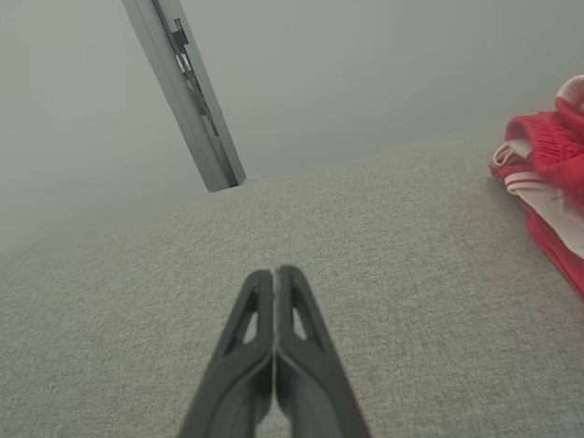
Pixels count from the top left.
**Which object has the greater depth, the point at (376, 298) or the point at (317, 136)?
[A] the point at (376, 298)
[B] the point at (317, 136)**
B

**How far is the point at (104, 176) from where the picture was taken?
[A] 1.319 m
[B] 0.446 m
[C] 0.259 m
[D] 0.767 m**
D

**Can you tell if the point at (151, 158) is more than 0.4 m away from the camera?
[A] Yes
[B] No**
A

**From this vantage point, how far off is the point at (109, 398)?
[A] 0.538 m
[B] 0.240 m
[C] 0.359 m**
B

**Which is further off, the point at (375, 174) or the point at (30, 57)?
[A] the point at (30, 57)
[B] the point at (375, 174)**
A

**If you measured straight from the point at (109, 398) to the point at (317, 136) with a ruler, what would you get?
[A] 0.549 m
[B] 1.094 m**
A

